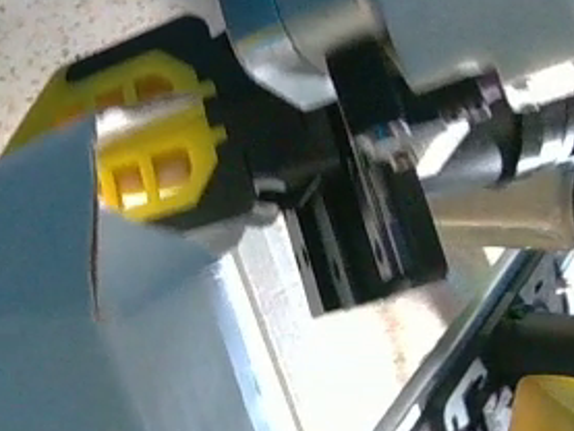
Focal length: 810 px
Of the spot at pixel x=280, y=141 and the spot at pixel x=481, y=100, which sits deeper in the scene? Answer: The spot at pixel x=280, y=141
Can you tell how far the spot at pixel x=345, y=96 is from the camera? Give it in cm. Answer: ~12.8 centimeters
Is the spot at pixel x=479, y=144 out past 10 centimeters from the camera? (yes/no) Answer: Yes
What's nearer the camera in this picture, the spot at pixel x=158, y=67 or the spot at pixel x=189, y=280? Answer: The spot at pixel x=189, y=280
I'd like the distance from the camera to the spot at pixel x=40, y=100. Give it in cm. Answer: ~19.8 centimeters
